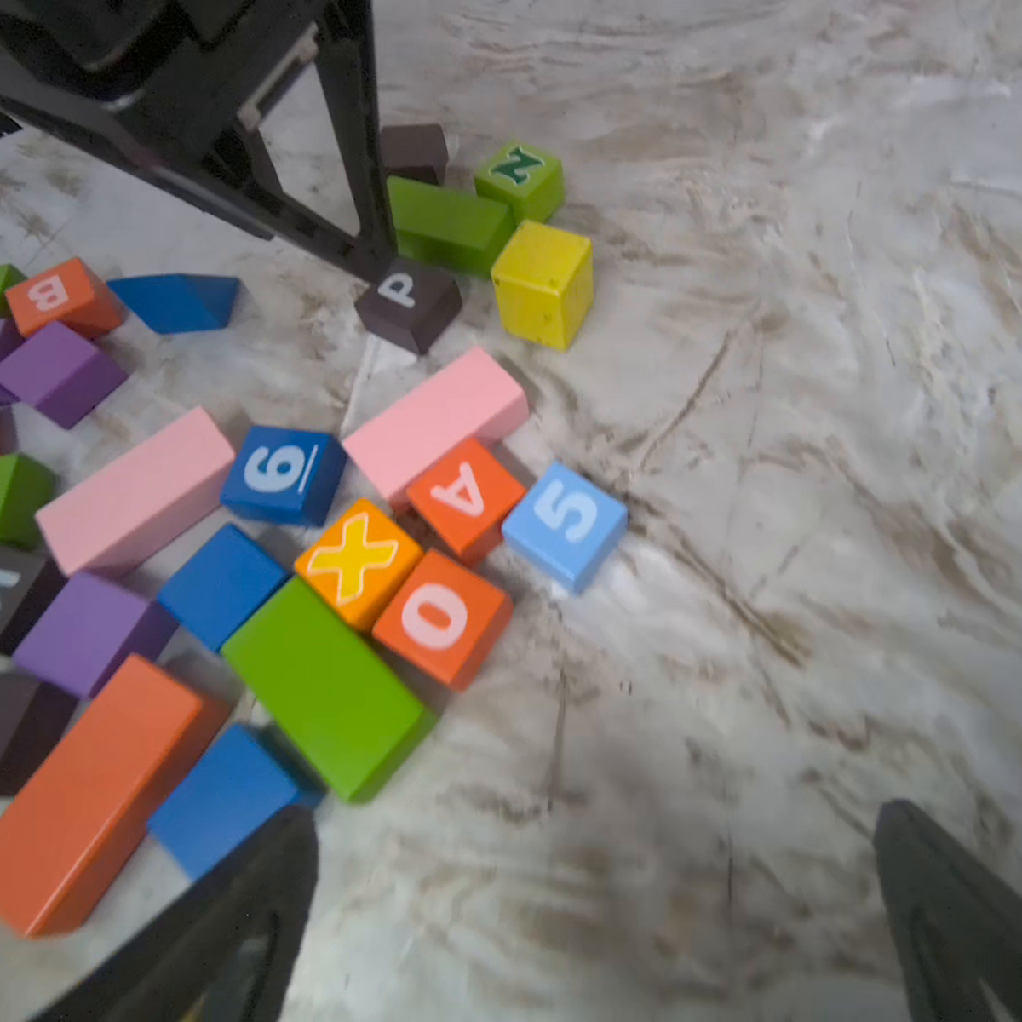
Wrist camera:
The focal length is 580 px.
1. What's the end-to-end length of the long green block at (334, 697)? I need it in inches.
Around 2.4 in.
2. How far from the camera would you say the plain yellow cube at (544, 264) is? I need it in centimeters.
Around 21.1 cm.
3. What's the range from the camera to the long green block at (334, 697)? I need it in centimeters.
Around 16.1 cm.
